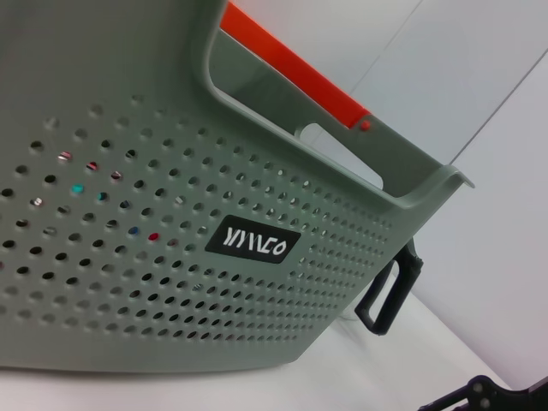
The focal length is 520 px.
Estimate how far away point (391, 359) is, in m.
0.575
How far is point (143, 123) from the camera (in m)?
0.185
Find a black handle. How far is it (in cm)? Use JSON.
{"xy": [409, 263], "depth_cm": 52.7}
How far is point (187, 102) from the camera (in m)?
0.187
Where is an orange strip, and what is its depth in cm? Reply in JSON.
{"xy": [236, 23], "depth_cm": 46.6}
